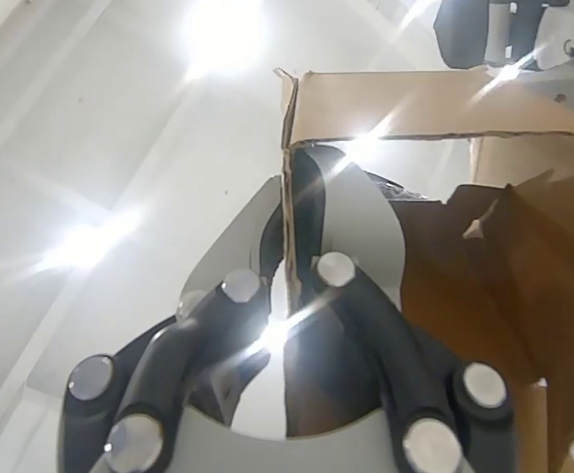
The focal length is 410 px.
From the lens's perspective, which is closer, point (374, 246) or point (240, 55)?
point (374, 246)

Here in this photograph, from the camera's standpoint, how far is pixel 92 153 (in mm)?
3093

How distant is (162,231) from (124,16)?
178.5cm

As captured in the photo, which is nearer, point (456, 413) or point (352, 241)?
point (456, 413)

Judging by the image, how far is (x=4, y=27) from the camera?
8.538 feet

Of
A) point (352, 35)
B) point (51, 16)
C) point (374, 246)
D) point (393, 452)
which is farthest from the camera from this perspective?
point (352, 35)

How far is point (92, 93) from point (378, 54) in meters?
2.56

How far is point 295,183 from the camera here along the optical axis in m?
0.11

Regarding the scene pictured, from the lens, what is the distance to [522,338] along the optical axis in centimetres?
16.4

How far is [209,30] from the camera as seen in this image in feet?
10.30

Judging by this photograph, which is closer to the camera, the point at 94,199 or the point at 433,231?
the point at 433,231

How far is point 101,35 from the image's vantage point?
291.4 centimetres

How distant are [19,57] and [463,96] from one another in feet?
11.86

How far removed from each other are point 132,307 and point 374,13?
3.42 meters

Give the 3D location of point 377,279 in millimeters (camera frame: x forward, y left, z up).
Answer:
(95, -21, -9)

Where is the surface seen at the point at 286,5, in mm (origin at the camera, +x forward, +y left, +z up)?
(3269, -28, 2039)

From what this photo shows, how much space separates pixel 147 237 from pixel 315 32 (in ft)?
7.64

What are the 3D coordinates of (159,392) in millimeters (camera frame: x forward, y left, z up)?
(70, 21, -25)

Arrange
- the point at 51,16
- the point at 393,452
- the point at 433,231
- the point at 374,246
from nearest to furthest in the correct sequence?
the point at 393,452, the point at 374,246, the point at 433,231, the point at 51,16

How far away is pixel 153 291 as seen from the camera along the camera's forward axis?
348.3cm

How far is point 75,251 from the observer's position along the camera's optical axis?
3.21 m

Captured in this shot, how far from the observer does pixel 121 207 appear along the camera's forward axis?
3262 mm

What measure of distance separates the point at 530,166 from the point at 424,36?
4.23m
